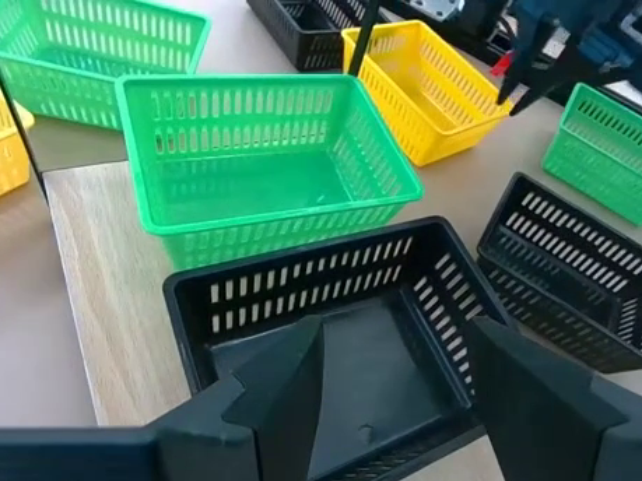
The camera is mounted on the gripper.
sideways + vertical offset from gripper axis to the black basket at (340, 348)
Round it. 2 centimeters left and 9 centimeters down should do it.
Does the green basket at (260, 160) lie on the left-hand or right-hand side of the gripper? It's left for the green basket at (260, 160).
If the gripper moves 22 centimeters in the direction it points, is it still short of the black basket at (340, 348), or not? no
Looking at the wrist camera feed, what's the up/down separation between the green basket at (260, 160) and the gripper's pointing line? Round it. It's 1 centimeter up.
